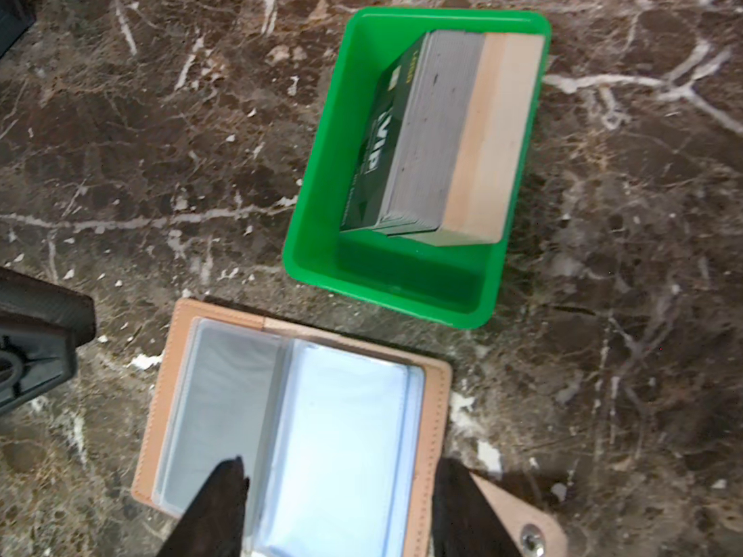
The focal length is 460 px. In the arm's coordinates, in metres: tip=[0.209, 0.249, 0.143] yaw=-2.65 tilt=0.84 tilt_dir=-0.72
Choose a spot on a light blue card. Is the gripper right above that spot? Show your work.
Light blue card: at (343, 436)
Going straight down, the gripper lands at: (431, 424)
Error right in the image ≈ -0.042 m
Error up in the image ≈ -0.006 m
Image right, in the arm's axes = (cos(yaw), sin(yaw)) = (cos(-2.65), sin(-2.65)) = (-0.882, -0.472)
Image up, in the arm's axes = (-sin(yaw), cos(yaw)) = (0.472, -0.882)
Move = error right × image right + error up × image up = -0.042 × (-0.882, -0.472) + (-0.006) × (0.472, -0.882) = (0.034, 0.025) m
New position = tip + move = (0.209, 0.249) + (0.034, 0.025) = (0.243, 0.274) m
Length of the move = √(0.034² + 0.025²) = 0.042 m
Lined up (within 0.02 m)? 0.042 ≥ 0.02, so no
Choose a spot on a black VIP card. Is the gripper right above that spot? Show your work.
Black VIP card: at (368, 140)
Going straight down, the gripper lands at: (431, 424)
Error right in the image ≈ -0.022 m
Error up in the image ≈ 0.131 m
Image right, in the arm's axes = (cos(yaw), sin(yaw)) = (cos(-2.65), sin(-2.65)) = (-0.882, -0.472)
Image up, in the arm's axes = (-sin(yaw), cos(yaw)) = (0.472, -0.882)
Move = error right × image right + error up × image up = -0.022 × (-0.882, -0.472) + 0.131 × (0.472, -0.882) = (0.081, -0.105) m
New position = tip + move = (0.209, 0.249) + (0.081, -0.105) = (0.290, 0.144) m
Length of the move = √(0.081² + (-0.105)²) = 0.133 m
Lined up (within 0.02 m)? 0.133 ≥ 0.02, so no
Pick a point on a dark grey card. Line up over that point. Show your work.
Dark grey card: at (224, 400)
Going straight down, the gripper lands at: (431, 424)
Error right in the image ≈ -0.106 m
Error up in the image ≈ 0.009 m
Image right, in the arm's axes = (cos(yaw), sin(yaw)) = (cos(-2.65), sin(-2.65)) = (-0.882, -0.472)
Image up, in the arm's axes = (-sin(yaw), cos(yaw)) = (0.472, -0.882)
Move = error right × image right + error up × image up = -0.106 × (-0.882, -0.472) + 0.009 × (0.472, -0.882) = (0.098, 0.042) m
New position = tip + move = (0.209, 0.249) + (0.098, 0.042) = (0.307, 0.291) m
Length of the move = √(0.098² + 0.042²) = 0.107 m
Lined up already (within 0.02 m)? 0.107 ≥ 0.02, so no
